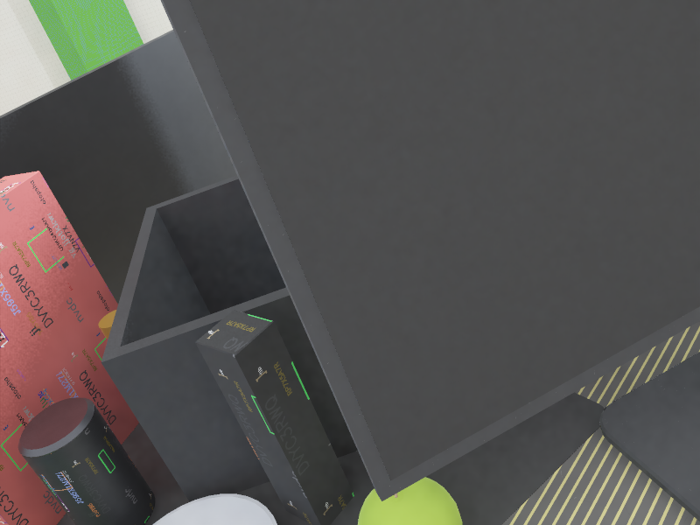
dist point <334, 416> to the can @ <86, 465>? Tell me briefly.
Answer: Approximately 0.204 meters.
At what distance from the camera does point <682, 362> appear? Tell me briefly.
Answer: Around 0.571 meters.
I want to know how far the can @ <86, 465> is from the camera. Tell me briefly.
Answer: Approximately 0.570 meters.
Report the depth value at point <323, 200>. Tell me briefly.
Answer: Approximately 0.308 meters.
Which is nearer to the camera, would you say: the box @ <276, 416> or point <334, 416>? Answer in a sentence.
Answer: The closer one is the box @ <276, 416>.
